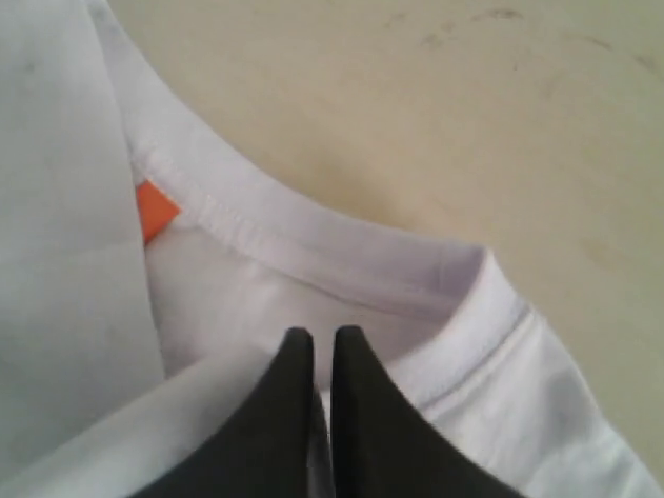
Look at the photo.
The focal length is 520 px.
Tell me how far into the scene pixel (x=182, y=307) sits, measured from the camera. 0.158 m
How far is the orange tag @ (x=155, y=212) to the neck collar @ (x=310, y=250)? 0.051 m
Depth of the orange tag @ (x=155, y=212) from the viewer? 0.164 m
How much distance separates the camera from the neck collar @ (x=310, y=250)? 0.161 m
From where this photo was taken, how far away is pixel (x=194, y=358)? 0.156 m
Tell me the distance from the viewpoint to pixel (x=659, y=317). 0.158 m
